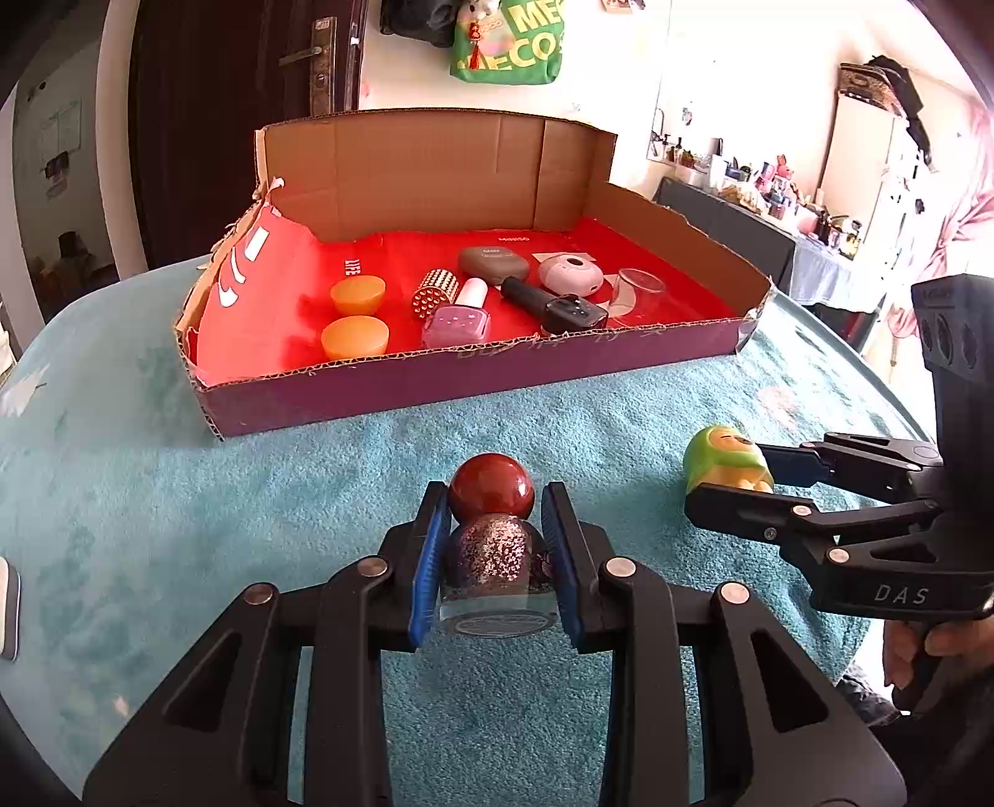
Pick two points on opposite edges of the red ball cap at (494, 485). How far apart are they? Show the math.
True size ≈ 2.5 cm
Edges: (449, 489), (532, 483)
Size in pixels = √((532 - 449)² + (489 - 483)²) = 83 px
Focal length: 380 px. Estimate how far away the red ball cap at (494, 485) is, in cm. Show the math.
Distance = focal length · true size / size in pixels = 380 · 2.5 / 83 = 11.4 cm
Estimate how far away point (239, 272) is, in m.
0.204
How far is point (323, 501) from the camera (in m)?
0.140
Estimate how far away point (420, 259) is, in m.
0.313
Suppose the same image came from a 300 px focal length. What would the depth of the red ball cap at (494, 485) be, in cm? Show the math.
Distance = focal length · true size / size in pixels = 300 · 2.5 / 83 = 9.0 cm
